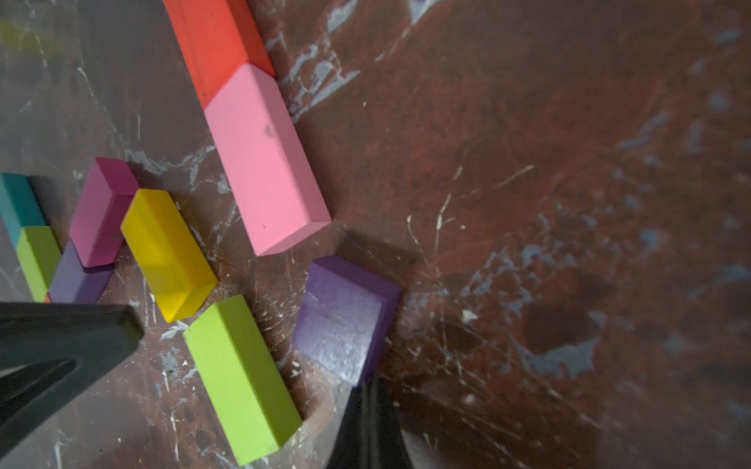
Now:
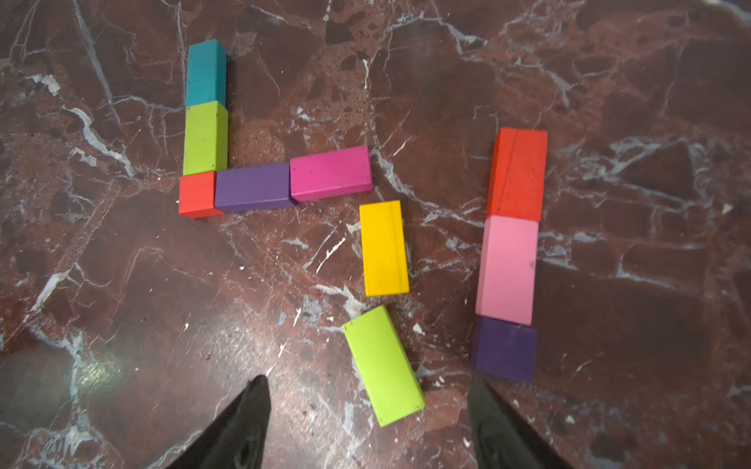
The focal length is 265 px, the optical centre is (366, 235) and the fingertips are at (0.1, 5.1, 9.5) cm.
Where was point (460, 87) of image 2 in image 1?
out of view
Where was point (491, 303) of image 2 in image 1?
[257, 231]
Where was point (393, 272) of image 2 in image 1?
[169, 276]
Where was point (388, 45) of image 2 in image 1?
[82, 26]
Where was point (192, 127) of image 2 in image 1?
[24, 266]
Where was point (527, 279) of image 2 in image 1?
[274, 160]
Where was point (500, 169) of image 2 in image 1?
[183, 43]
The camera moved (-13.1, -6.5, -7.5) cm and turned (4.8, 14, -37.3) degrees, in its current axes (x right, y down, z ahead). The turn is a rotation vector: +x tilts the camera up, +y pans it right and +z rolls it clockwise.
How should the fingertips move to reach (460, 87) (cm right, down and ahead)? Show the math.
Same point in image 1: out of view, so can't triangulate
Estimated depth ≈ 20.8 cm
Right of the camera ≈ 7.4 cm
Down from the camera ≈ -10.9 cm
Offset = (right, down, depth) − fingertips = (7.4, -10.9, 20.8) − (0.1, 5.1, 9.5) = (7.3, -16.0, 11.3) cm
Is that point where the fingertips would close? no
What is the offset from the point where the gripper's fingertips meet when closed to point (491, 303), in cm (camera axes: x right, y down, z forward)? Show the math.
Same point in image 1: (257, 231)
Lens distortion: small
With the camera's turn undone = (257, 231) rotated by (-4.8, -14, 37.3) degrees = (200, 157)
Parallax in x = 200 − 491 = -291 px
Pixels from centre = 200 − 366 = -166 px
Depth = (focal length × move right − pixels from centre × move ahead) ÷ parallax = (265 × (-13.1) − (-166) × (-7.5)) ÷ (-291) = (-3471.5 − 1245) ÷ (-291) = -4716.5 ÷ (-291) = 16.2 cm
Right of the camera ≈ 7.7 cm
Down from the camera ≈ 3.9 cm
Offset = (right, down, depth) − fingertips = (7.7, 3.9, 16.2) − (0.1, 5.1, 9.5) = (7.6, -1.2, 6.7) cm
Is that point where the fingertips would close? no
